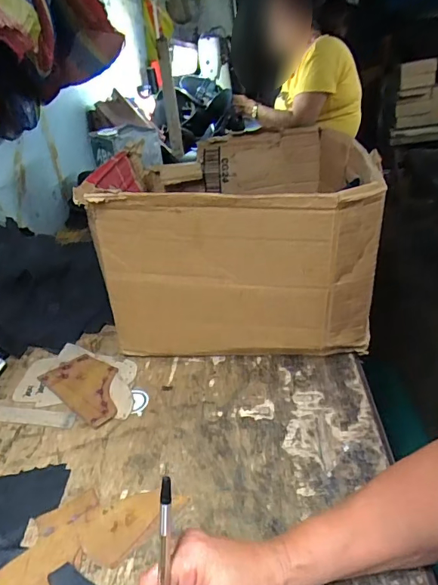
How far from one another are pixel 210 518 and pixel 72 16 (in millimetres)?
789

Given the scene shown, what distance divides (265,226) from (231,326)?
14.0cm

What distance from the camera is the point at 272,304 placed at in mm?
524

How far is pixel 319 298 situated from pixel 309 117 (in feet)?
4.122

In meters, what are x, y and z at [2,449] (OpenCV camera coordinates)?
(-0.249, 0.180, 0.496)

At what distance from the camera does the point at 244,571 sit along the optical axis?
0.297 m

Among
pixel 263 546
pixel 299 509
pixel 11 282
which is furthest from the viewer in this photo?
pixel 11 282

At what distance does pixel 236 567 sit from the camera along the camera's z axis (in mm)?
297

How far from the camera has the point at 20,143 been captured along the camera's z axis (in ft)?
3.032

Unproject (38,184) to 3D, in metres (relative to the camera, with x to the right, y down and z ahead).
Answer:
(-0.428, -0.257, 1.022)

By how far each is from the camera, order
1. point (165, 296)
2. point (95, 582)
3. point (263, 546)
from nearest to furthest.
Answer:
point (263, 546) → point (95, 582) → point (165, 296)

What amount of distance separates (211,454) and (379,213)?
1.040 ft

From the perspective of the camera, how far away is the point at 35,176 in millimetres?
1007

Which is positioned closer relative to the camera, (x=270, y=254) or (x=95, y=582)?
(x=95, y=582)

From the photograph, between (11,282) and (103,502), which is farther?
(11,282)

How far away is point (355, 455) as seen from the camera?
439 mm

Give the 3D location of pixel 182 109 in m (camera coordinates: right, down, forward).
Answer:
(-0.129, -0.643, 1.522)

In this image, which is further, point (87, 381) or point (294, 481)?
point (87, 381)

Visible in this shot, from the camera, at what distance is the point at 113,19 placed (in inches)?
74.72

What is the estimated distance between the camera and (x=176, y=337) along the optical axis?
57.0 centimetres

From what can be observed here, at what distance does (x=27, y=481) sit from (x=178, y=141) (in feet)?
3.602

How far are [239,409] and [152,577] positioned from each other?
0.233m

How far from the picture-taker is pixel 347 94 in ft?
5.056
